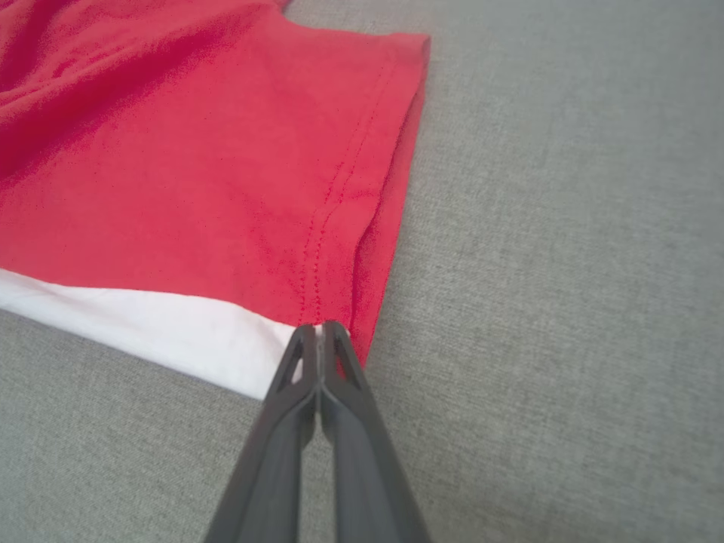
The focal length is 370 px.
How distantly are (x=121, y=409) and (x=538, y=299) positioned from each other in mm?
156

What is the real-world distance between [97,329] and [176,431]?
0.054m

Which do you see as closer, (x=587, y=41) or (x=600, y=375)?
(x=600, y=375)

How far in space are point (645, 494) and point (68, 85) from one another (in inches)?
11.20

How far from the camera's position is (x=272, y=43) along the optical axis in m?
0.177

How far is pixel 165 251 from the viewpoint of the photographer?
149mm

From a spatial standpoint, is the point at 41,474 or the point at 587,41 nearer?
the point at 41,474

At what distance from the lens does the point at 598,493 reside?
110 mm

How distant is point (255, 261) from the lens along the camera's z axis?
139 millimetres

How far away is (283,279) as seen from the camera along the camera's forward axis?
13.3cm

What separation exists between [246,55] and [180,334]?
0.463 feet

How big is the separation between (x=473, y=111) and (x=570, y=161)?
0.043m

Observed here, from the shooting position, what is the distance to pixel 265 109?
0.166m

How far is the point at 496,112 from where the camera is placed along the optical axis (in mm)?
161

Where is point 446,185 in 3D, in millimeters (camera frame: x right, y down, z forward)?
(32, -33, 148)

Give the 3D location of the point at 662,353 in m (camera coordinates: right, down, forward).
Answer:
(0.090, 0.025, 0.121)

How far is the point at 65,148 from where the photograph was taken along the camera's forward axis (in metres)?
0.178

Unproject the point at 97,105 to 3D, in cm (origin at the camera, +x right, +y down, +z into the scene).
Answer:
(-14.2, -9.0, 18.0)

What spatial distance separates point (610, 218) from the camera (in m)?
0.138

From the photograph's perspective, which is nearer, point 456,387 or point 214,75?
point 456,387

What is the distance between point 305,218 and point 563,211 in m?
0.092
